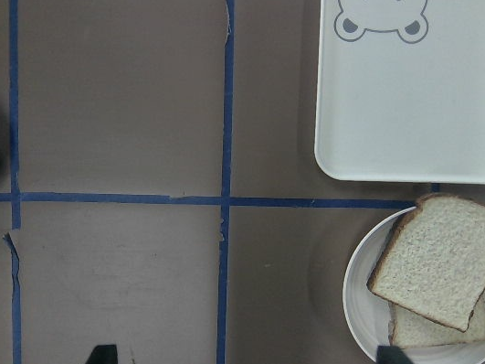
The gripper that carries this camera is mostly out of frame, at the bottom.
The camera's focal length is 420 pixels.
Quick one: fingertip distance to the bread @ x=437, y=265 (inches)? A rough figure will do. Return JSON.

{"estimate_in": 15}

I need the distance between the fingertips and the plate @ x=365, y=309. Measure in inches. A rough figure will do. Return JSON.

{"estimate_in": 15}

